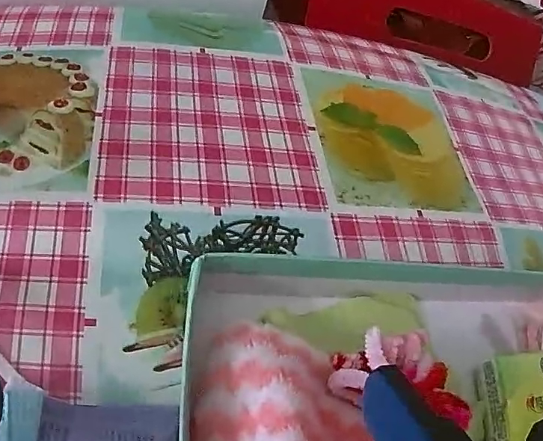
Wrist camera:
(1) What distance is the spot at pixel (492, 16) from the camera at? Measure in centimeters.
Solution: 45.6 cm
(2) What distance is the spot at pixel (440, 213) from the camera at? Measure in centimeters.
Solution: 27.3 cm
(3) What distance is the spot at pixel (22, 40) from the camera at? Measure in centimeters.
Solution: 25.7 cm
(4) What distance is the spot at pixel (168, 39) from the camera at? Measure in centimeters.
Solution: 29.0 cm
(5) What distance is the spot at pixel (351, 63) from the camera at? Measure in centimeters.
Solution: 33.1 cm
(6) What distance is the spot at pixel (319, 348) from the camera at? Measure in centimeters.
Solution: 18.8 cm
